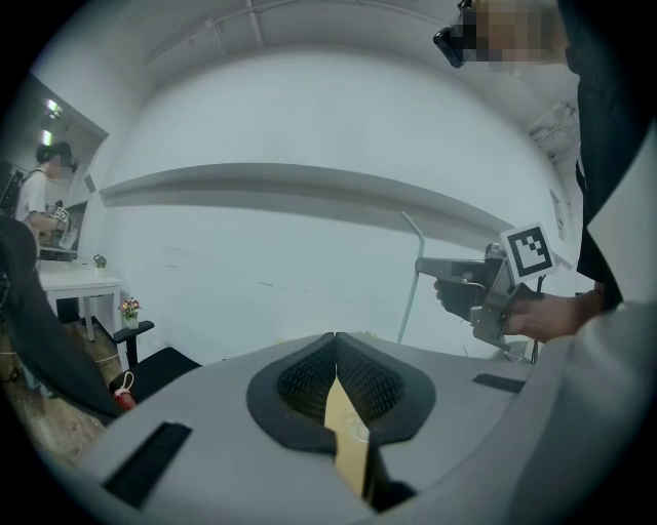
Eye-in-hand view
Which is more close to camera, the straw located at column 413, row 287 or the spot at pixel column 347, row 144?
The spot at pixel column 347, row 144 is nearer.
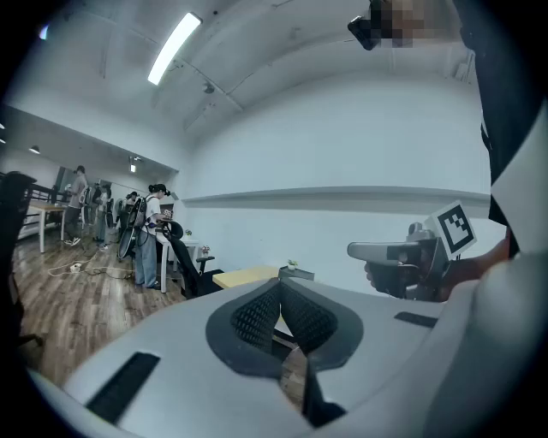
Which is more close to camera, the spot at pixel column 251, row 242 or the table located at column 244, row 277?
The table located at column 244, row 277 is nearer.
